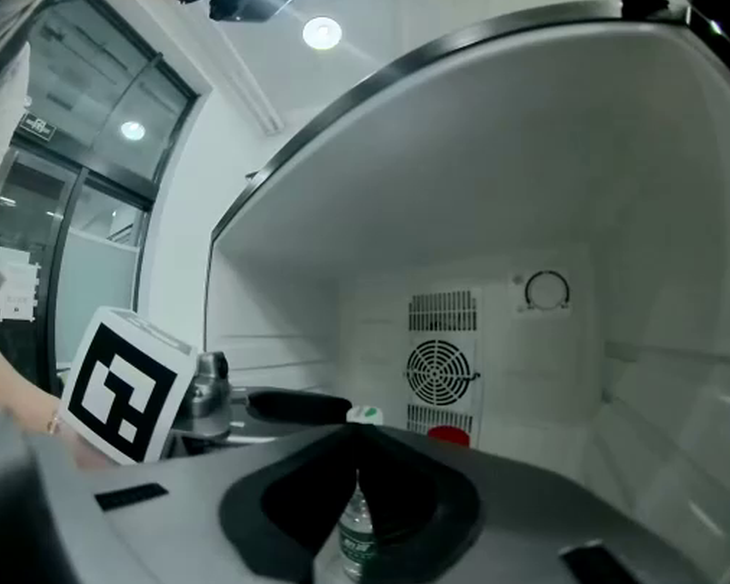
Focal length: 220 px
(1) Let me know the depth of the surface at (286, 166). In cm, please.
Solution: approx. 12.2 centimetres
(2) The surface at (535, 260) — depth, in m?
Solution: approx. 0.194 metres
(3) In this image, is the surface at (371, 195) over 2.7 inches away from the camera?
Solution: yes
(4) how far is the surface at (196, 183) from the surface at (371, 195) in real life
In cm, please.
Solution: approx. 330.5 centimetres
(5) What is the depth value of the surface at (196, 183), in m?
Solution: approx. 2.261 metres
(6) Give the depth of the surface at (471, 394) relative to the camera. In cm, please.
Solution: approx. 21.2 centimetres
